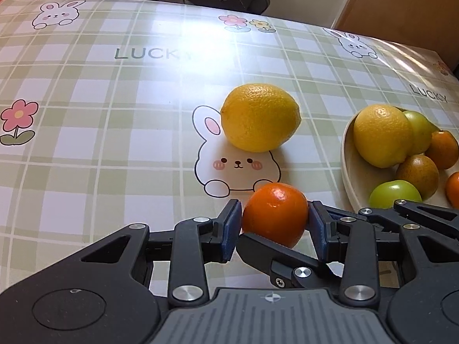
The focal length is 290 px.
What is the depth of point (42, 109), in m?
0.196
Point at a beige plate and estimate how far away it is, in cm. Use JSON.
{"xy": [360, 178], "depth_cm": 25.0}
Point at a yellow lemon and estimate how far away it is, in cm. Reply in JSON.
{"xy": [260, 116], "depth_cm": 20.9}
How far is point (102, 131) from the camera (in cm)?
20.7
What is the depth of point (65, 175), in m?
0.172
